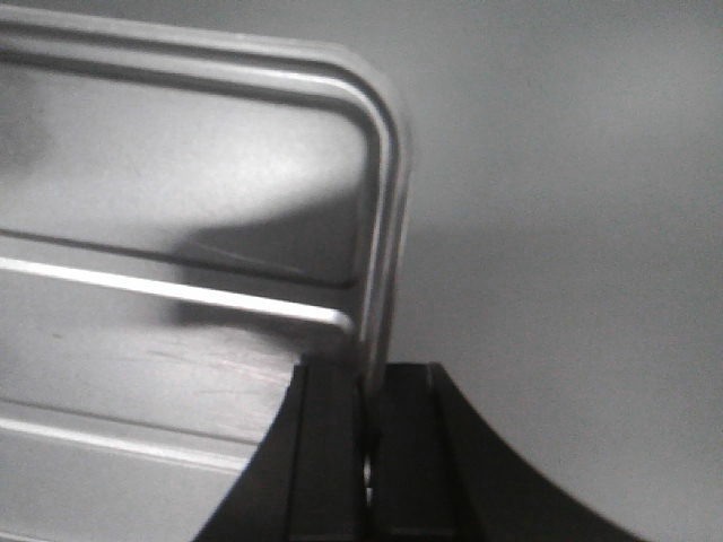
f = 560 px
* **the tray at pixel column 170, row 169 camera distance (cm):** 13.1
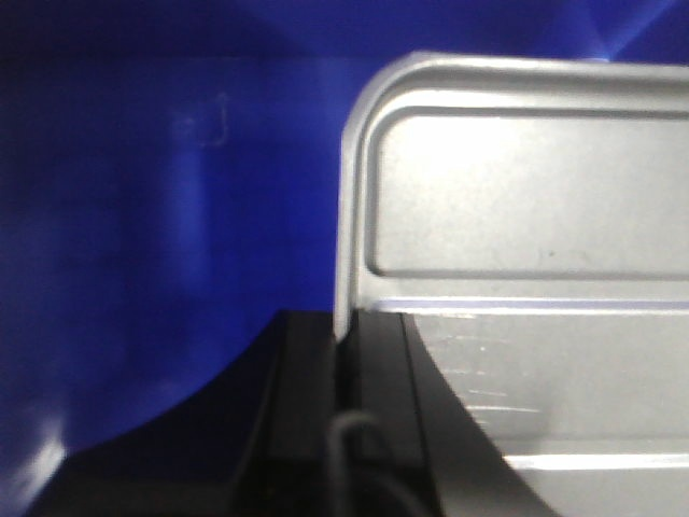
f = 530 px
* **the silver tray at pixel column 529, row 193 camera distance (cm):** 13.3
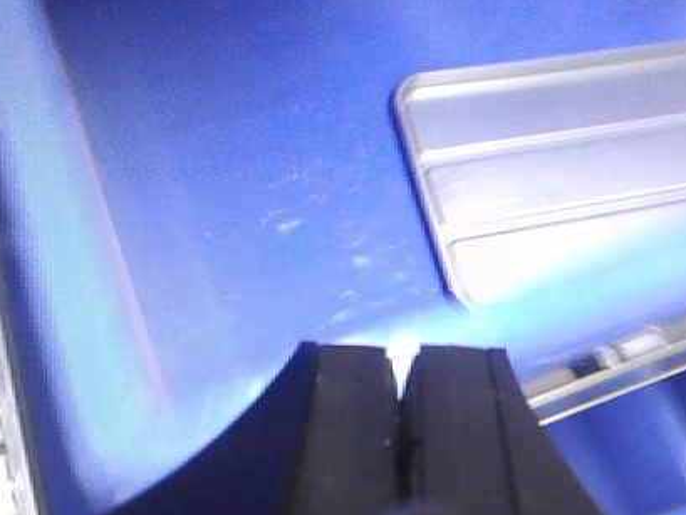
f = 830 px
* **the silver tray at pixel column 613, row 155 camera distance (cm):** 45.3
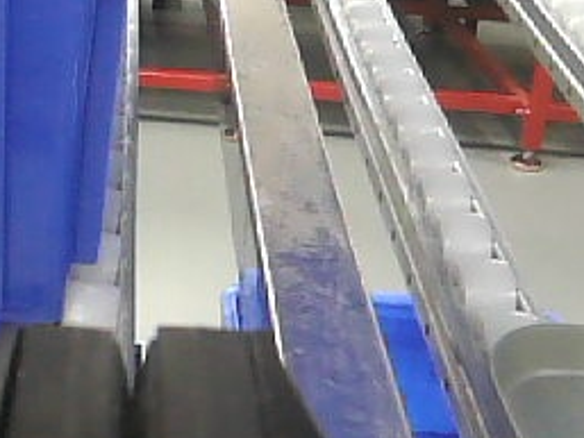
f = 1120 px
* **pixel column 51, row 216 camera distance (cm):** 36.5
